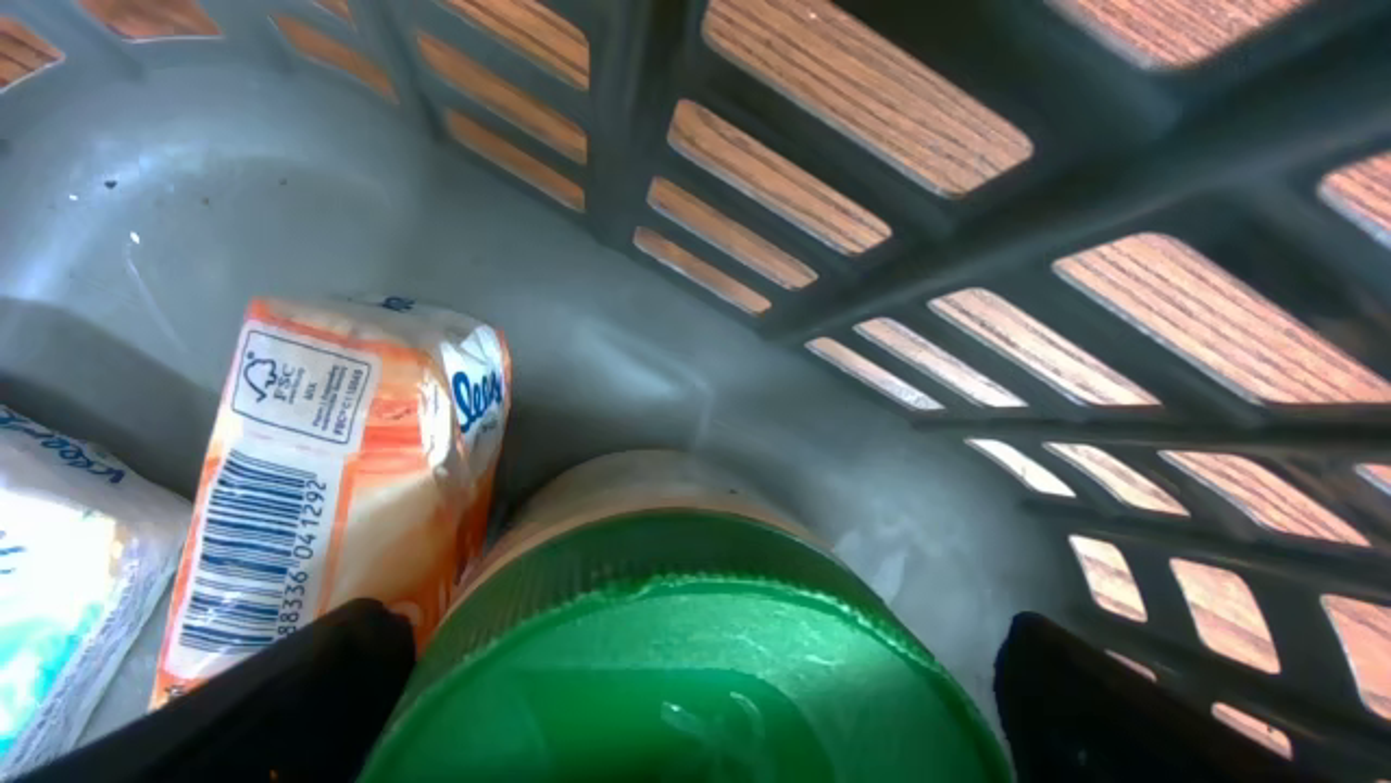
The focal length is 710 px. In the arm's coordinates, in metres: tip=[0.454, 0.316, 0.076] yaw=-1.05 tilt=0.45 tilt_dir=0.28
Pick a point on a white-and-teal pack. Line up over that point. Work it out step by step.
White-and-teal pack: pixel (53, 588)
Where the gripper would land: (691, 643)
Gap right in the picture ~ -0.098 m
Gap up in the picture ~ 0.002 m
Picture right, in the arm's axes = (cos(yaw), sin(yaw)) = (cos(-1.05), sin(-1.05)) = (0.498, -0.867)
Picture up, in the arm's axes = (-sin(yaw), cos(yaw)) = (0.867, 0.498)
Move = gap right * picture right + gap up * picture up = -0.098 * (0.498, -0.867) + 0.002 * (0.867, 0.498) = (-0.047, 0.086) m
New position = tip + move = (0.454, 0.316) + (-0.047, 0.086) = (0.407, 0.402) m
Distance to move = sqrt((-0.047)**2 + 0.086**2) = 0.098 m
Already lined up (within 0.02 m)? 0.098 >= 0.02, so no
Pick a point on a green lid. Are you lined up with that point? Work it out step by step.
Green lid: pixel (650, 707)
Where the gripper would land: (691, 643)
Gap right in the picture ~ -0.008 m
Gap up in the picture ~ 0.007 m, ignoring height (the point only appears below the landing spot because of the viewpoint)
Picture right, in the arm's axes = (cos(yaw), sin(yaw)) = (cos(-1.05), sin(-1.05)) = (0.498, -0.867)
Picture up, in the arm's axes = (-sin(yaw), cos(yaw)) = (0.867, 0.498)
Move = gap right * picture right + gap up * picture up = -0.008 * (0.498, -0.867) + 0.007 * (0.867, 0.498) = (0.002, 0.010) m
New position = tip + move = (0.454, 0.316) + (0.002, 0.010) = (0.456, 0.326) m
Distance to move = sqrt(0.002**2 + 0.010**2) = 0.010 m
Lined up (within 0.02 m)? 0.010 < 0.02, so yes
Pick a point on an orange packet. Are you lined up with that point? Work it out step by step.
Orange packet: pixel (327, 501)
Where the gripper would land: (691, 643)
Gap right in the picture ~ -0.046 m
Gap up in the picture ~ 0.020 m
Picture right, in the arm's axes = (cos(yaw), sin(yaw)) = (cos(-1.05), sin(-1.05)) = (0.498, -0.867)
Picture up, in the arm's axes = (-sin(yaw), cos(yaw)) = (0.867, 0.498)
Move = gap right * picture right + gap up * picture up = -0.046 * (0.498, -0.867) + 0.020 * (0.867, 0.498) = (-0.006, 0.050) m
New position = tip + move = (0.454, 0.316) + (-0.006, 0.050) = (0.448, 0.366) m
Distance to move = sqrt((-0.006)**2 + 0.050**2) = 0.050 m
Lined up (within 0.02 m)? 0.050 >= 0.02, so no
